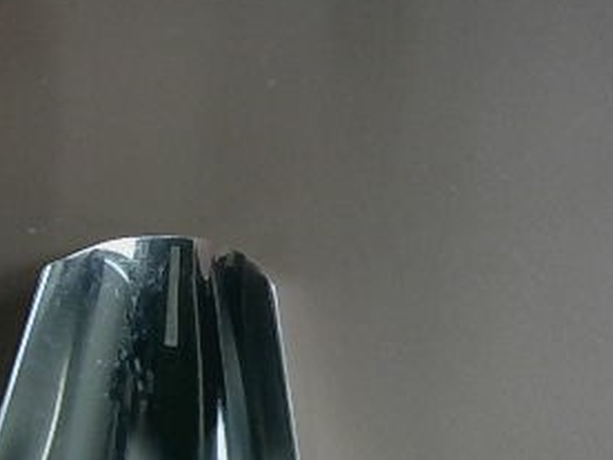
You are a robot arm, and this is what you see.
<question>How far is pixel (367, 105) from me, looking through this camera in mm? Leave out the unit.</question>
<answer>331</answer>
<question>Depth to pixel (3, 383), please. In mm, please. Leave out the unit.</question>
<answer>336</answer>
<question>Checking: how far is pixel (78, 254) from my camera right now in mm? Leave out the unit.</question>
<answer>319</answer>
<question>How far does the camera sit from pixel (156, 25) in mm? Leave out the unit.</question>
<answer>337</answer>
<question>What's the depth to pixel (238, 334) in mm? Leave out the unit.</question>
<answer>316</answer>
